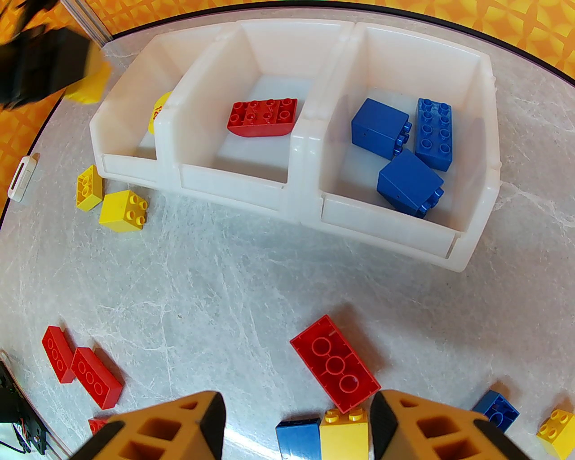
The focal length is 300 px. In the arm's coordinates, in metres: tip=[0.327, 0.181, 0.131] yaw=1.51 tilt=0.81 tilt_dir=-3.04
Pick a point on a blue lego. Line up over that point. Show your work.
Blue lego: at (298, 440)
Where the gripper would land: (320, 369)
Offset right in the image ≈ -0.017 m
Offset up in the image ≈ -0.056 m
Image right, in the arm's axes = (cos(yaw), sin(yaw)) = (cos(1.51), sin(1.51)) = (0.061, 0.998)
Image up, in the arm's axes = (-sin(yaw), cos(yaw)) = (-0.998, 0.061)
Move = offset right · image right + offset up · image up = -0.017 · (0.061, 0.998) + (-0.056) · (-0.998, 0.061) = (0.055, -0.020) m
New position = tip + move = (0.327, 0.181) + (0.055, -0.020) = (0.382, 0.161) m
Distance to move = √(0.055² + (-0.020)²) = 0.059 m
Lined up to begin with (within 0.02 m)? 0.059 ≥ 0.02, so no
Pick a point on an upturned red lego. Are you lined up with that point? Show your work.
Upturned red lego: at (334, 369)
Where the gripper would land: (320, 369)
Offset right in the image ≈ 0.010 m
Offset up in the image ≈ 0.000 m
Image right, in the arm's axes = (cos(yaw), sin(yaw)) = (cos(1.51), sin(1.51)) = (0.061, 0.998)
Image up, in the arm's axes = (-sin(yaw), cos(yaw)) = (-0.998, 0.061)
Move = offset right · image right + offset up · image up = 0.010 · (0.061, 0.998) + 0.000 · (-0.998, 0.061) = (0.001, 0.010) m
New position = tip + move = (0.327, 0.181) + (0.001, 0.010) = (0.328, 0.191) m
Distance to move = √(0.001² + 0.010²) = 0.010 m
Lined up (within 0.02 m)? 0.010 < 0.02, so yes
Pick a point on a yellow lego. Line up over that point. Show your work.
Yellow lego: at (343, 430)
Where the gripper would land: (320, 369)
Offset right in the image ≈ 0.016 m
Offset up in the image ≈ -0.042 m
Image right, in the arm's axes = (cos(yaw), sin(yaw)) = (cos(1.51), sin(1.51)) = (0.061, 0.998)
Image up, in the arm's axes = (-sin(yaw), cos(yaw)) = (-0.998, 0.061)
Move = offset right · image right + offset up · image up = 0.016 · (0.061, 0.998) + (-0.042) · (-0.998, 0.061) = (0.043, 0.013) m
New position = tip + move = (0.327, 0.181) + (0.043, 0.013) = (0.370, 0.194) m
Distance to move = √(0.043² + 0.013²) = 0.045 m
Lined up to begin with (within 0.02 m)? 0.045 ≥ 0.02, so no
